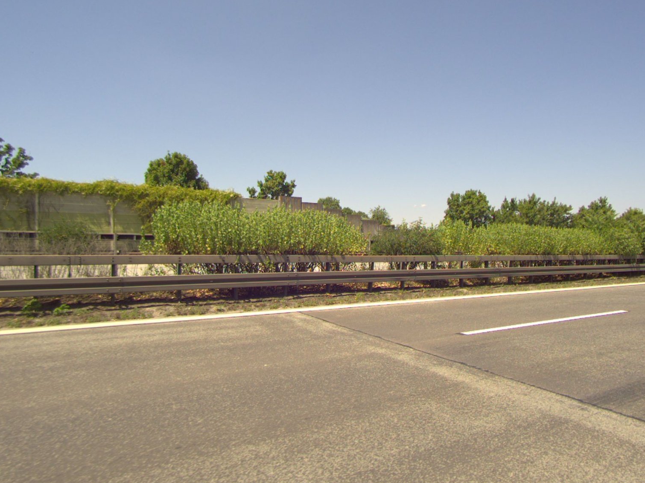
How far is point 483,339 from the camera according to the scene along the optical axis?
21.9 ft

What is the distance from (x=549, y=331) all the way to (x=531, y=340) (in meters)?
1.02

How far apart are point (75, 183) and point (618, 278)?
29.6m

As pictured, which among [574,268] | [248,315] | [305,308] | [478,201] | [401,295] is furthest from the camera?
[478,201]

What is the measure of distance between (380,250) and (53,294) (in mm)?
9152

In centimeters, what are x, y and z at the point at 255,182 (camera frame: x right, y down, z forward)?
(-643, -540, 3986)

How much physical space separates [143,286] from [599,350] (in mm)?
8011

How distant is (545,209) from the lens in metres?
54.1

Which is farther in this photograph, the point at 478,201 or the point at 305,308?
the point at 478,201

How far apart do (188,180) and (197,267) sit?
24.9 metres

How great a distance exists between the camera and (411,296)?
12038 millimetres

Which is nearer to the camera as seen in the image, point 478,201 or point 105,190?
point 105,190

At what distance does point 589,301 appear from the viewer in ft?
38.1

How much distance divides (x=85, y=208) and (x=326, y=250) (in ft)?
68.8

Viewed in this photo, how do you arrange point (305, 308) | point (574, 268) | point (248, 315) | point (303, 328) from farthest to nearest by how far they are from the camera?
point (574, 268) > point (305, 308) > point (248, 315) > point (303, 328)

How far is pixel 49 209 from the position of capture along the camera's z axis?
81.5ft

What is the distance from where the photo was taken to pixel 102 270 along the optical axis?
8.93 metres

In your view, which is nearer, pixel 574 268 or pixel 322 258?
pixel 322 258

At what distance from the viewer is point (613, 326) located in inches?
316

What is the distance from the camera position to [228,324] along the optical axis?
25.2 ft

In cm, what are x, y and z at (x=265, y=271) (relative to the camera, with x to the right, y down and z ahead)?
(-140, 72, 1028)

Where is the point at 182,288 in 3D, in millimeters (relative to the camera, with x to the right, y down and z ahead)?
(-2974, 962, 8884)

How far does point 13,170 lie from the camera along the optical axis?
96.4 feet
